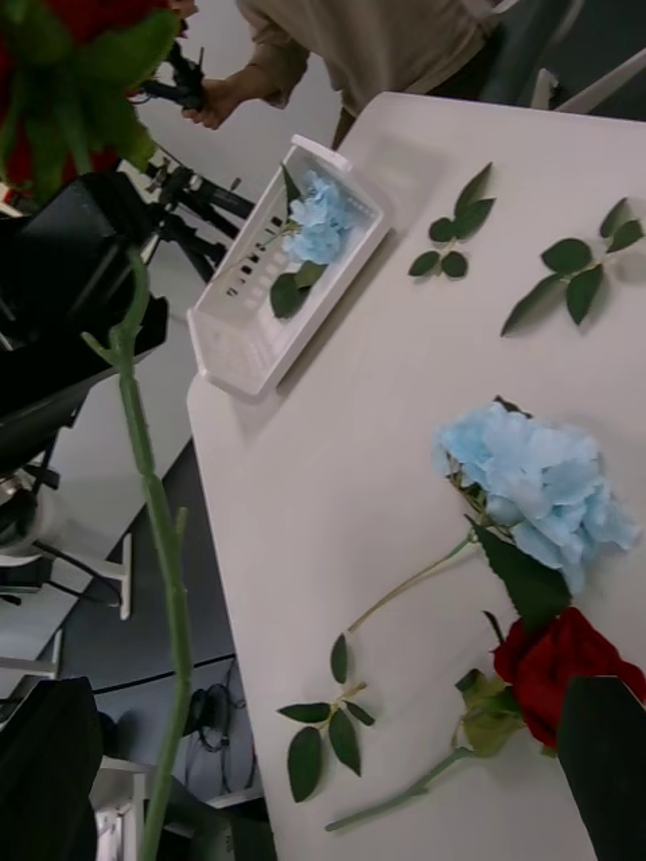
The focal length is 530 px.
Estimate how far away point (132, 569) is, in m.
3.15
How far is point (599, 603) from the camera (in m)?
0.36
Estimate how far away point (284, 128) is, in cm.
237.3
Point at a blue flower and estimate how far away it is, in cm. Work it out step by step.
Location: (555, 494)
Edge pixels: (473, 411), (606, 544)
Apparent size = √((606 - 473)² + (544 - 411)²) = 188 px
Real size ≈ 13.4 cm
Depth = focal length · real size / apparent size = 530 · 13.4 / 188 = 37.8 cm
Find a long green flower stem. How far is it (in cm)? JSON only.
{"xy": [417, 787], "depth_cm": 41.6}
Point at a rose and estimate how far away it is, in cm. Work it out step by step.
Location: (541, 670)
Edge pixels: (516, 694), (612, 645)
Apparent size = √((612 - 516)² + (694 - 645)²) = 108 px
Real size ≈ 7.1 cm
Depth = focal length · real size / apparent size = 530 · 7.1 / 108 = 34.8 cm
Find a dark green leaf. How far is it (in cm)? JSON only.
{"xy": [306, 751], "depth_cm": 50.8}
